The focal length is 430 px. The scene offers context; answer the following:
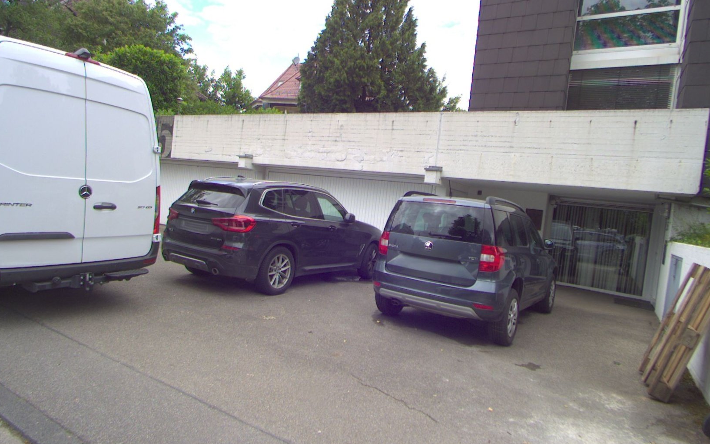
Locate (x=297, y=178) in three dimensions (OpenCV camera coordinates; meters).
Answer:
(-1.57, -1.15, 11.68)

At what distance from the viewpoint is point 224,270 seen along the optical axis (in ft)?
18.4

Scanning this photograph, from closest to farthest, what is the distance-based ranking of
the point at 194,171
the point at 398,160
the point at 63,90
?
the point at 63,90, the point at 398,160, the point at 194,171

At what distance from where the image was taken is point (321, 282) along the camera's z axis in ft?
25.8

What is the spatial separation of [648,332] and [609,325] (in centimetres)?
50

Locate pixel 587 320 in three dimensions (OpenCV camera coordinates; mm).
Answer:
(3762, 1531, 7022)

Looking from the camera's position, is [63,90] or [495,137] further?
[495,137]

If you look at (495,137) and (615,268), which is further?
(615,268)

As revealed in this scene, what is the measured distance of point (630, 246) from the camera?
996 centimetres

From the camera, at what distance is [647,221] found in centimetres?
1114

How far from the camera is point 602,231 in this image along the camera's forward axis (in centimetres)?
1031

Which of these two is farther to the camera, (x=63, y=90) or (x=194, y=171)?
(x=194, y=171)

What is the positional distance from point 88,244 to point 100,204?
0.42 metres

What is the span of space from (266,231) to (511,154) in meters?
5.06

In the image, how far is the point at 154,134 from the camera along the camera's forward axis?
5.02 meters

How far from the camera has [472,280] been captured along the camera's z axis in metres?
4.80

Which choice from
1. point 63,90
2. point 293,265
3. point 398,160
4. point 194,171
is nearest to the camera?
point 63,90

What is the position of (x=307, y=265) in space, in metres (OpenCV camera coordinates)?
(-0.77, 0.67, 6.96)

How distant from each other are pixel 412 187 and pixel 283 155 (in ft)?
11.5

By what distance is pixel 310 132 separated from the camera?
10705 mm

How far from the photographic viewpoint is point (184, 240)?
6.06 m

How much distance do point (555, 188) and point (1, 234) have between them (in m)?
8.42

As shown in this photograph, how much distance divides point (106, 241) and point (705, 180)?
889 cm
